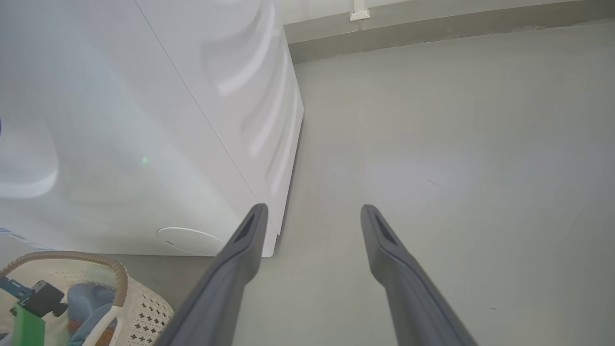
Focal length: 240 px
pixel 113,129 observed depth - 0.192 m.
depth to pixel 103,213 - 0.315 m.
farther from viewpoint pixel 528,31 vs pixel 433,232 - Pixel 528,31.
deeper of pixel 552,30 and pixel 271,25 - Pixel 552,30.
